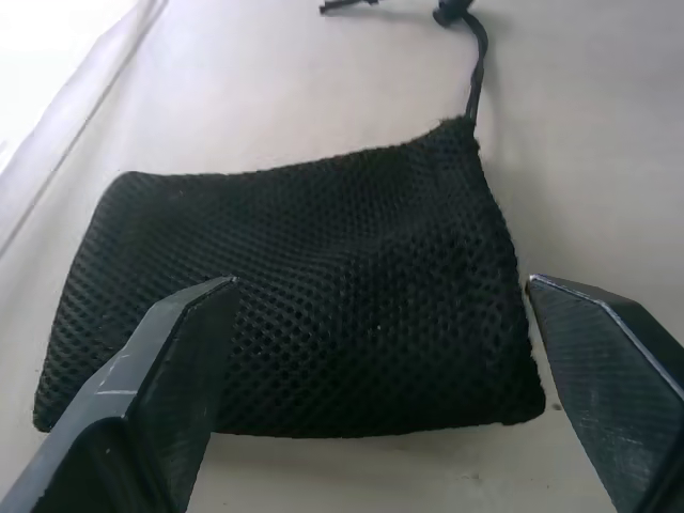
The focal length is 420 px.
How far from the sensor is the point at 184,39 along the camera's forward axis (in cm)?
21.3

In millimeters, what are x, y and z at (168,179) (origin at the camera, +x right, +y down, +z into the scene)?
(-66, -30, 160)

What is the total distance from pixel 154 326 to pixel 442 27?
181 mm

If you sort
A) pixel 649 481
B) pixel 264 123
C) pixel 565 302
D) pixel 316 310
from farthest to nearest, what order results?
pixel 264 123 → pixel 316 310 → pixel 565 302 → pixel 649 481

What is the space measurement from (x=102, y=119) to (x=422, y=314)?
17.4cm

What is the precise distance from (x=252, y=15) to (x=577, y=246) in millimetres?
190

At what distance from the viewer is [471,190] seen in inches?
4.96

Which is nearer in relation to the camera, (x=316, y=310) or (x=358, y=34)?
(x=316, y=310)

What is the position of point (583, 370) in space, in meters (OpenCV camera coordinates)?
(0.045, 0.021, 0.078)

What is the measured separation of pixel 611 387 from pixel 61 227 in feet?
0.600

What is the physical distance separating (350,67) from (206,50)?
76 millimetres

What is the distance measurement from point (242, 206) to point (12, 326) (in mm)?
87

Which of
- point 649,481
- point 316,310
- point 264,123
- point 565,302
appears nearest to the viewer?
point 649,481

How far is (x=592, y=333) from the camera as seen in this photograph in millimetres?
75

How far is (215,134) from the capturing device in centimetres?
17.8

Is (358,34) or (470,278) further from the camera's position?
(358,34)

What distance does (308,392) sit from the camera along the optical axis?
10.5 centimetres

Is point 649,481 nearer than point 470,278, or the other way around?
point 649,481

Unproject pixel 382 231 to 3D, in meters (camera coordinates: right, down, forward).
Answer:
(0.012, -0.008, 0.129)

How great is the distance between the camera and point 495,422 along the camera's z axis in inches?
3.82

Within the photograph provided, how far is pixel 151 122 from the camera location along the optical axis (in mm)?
187

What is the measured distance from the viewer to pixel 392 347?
0.342ft

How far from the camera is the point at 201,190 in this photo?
0.506 ft
